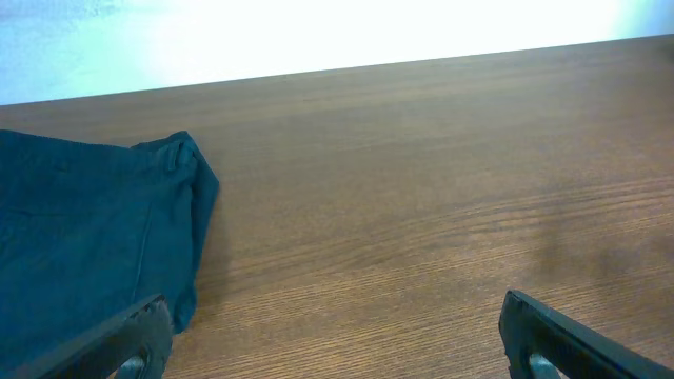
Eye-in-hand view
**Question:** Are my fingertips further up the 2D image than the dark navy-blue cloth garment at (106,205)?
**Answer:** no

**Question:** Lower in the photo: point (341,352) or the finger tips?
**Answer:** point (341,352)

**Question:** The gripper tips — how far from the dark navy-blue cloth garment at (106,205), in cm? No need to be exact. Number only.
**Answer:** 28

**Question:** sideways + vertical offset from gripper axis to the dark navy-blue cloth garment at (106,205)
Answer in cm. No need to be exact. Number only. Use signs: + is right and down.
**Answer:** (-20, 7)

